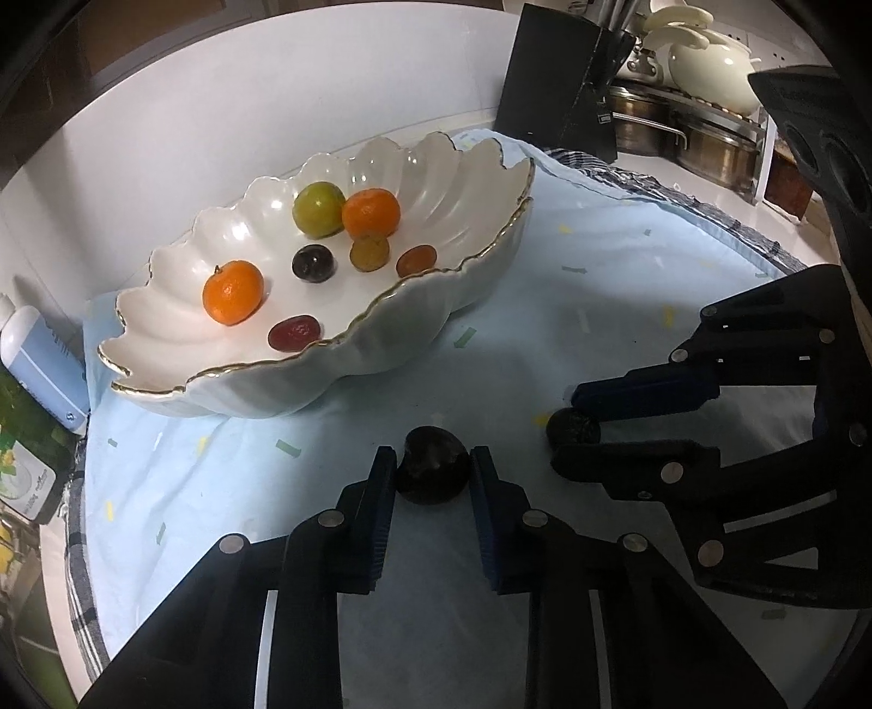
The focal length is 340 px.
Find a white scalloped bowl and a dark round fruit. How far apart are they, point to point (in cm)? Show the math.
White scalloped bowl: at (350, 355), depth ≈ 10.6 cm
Dark round fruit: at (434, 472), depth ≈ 11.0 cm
Difference across the image ≈ 4.8 cm
Depth difference = 11.0 − 10.6 = 0.4 cm
Straight-line distance = √(difference across the image² + depth difference²) = √(4.8² + 0.4²) = 4.8 cm
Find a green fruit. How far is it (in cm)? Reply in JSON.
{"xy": [319, 209], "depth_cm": 23.9}
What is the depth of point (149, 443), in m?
0.158
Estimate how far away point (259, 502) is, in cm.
12.8
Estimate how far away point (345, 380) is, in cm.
16.5
